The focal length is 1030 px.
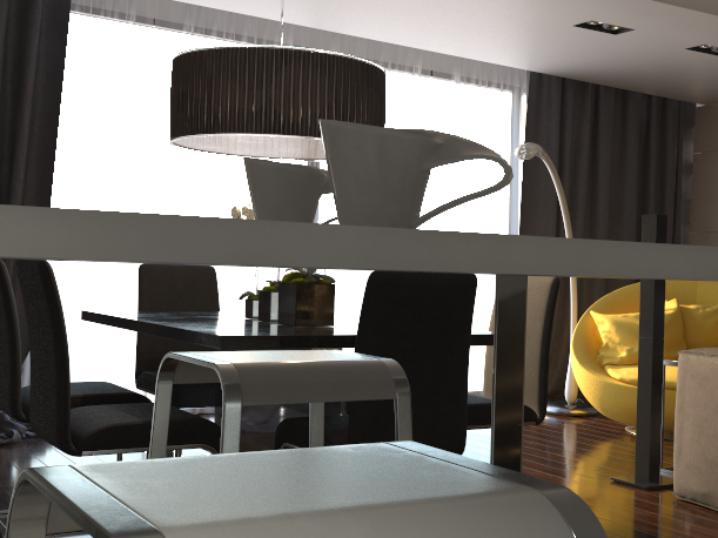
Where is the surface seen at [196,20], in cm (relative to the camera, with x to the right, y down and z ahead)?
(-103, -159, 673)

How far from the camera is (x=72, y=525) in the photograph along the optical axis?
0.88 metres

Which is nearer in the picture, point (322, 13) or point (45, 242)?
point (45, 242)

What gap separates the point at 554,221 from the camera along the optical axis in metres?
7.93

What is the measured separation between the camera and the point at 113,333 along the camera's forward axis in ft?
21.1

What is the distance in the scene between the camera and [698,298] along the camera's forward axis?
6858mm

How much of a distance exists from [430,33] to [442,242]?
19.0 ft

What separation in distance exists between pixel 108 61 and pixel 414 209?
5607 mm

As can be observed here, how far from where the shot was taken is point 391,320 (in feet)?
9.67

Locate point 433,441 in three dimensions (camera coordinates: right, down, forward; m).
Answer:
(0.22, 0.51, 3.05)

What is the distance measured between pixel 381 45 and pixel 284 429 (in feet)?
15.5

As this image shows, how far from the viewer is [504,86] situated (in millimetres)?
8219

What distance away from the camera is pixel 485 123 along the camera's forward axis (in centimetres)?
805

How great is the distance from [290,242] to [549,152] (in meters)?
7.22

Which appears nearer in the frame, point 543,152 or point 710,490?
point 710,490

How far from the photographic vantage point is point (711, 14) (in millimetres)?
5800

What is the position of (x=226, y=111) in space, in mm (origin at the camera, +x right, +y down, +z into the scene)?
(-450, -541, 3592)

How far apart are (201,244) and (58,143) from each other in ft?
18.4

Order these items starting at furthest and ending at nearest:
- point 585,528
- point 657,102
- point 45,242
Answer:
point 657,102 > point 45,242 > point 585,528

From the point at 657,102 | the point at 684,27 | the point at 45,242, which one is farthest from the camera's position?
the point at 657,102

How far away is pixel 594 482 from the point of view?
15.7ft

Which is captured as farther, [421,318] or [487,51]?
[487,51]

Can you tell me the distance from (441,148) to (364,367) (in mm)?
728
